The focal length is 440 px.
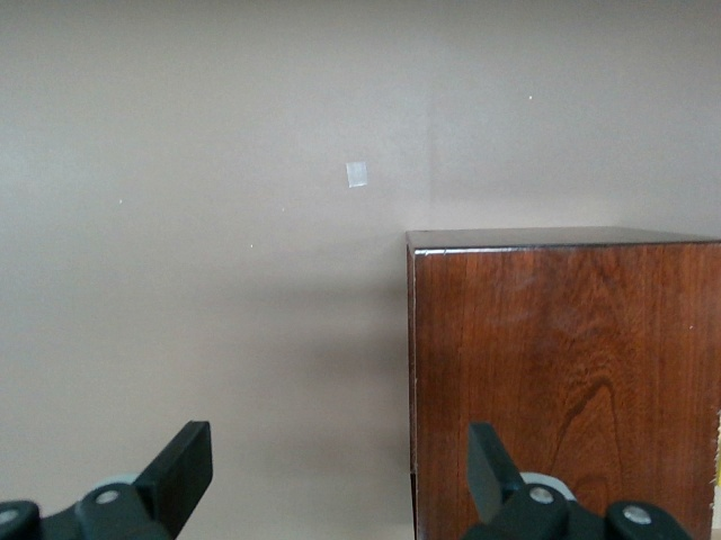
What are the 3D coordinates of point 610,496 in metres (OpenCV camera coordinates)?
(0.214, 0.193, 0.376)

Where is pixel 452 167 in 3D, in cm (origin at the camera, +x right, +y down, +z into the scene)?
(11.0, -13.4, 54.3)

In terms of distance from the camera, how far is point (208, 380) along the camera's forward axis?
60.7cm

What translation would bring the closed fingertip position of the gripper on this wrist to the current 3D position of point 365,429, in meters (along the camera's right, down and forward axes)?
(0.013, 0.153, 0.441)

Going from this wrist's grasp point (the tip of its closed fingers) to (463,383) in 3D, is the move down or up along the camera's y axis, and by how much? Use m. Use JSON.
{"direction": "down", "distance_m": 0.029}

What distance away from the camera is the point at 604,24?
19.94 inches

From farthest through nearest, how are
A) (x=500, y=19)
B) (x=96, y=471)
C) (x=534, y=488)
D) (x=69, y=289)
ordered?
(x=96, y=471) → (x=69, y=289) → (x=500, y=19) → (x=534, y=488)

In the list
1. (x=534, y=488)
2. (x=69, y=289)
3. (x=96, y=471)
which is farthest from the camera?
(x=96, y=471)

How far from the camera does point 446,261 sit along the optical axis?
1.151 feet

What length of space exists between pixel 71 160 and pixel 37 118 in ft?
0.216

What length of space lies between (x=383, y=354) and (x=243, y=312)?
0.645 feet

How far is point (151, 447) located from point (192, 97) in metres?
0.490

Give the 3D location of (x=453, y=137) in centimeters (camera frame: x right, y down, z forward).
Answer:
(11.0, -16.9, 53.7)

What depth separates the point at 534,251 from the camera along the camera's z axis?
0.346 m

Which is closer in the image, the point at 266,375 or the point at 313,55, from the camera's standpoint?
the point at 313,55

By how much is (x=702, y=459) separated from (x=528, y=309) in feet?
0.654

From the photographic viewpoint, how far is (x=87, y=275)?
0.593 m

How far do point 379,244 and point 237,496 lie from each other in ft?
1.387

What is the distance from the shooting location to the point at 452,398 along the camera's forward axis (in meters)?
0.369

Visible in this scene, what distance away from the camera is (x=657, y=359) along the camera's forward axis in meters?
0.354

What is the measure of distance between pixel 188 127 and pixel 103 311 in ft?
0.916

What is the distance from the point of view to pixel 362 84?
533mm

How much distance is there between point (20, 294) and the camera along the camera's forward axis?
604mm

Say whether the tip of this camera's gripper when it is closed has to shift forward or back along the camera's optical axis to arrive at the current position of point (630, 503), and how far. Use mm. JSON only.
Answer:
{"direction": "back", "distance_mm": 58}

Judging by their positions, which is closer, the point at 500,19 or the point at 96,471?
the point at 500,19

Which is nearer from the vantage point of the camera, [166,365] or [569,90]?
[569,90]

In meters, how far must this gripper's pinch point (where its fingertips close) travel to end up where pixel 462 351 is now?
0.218
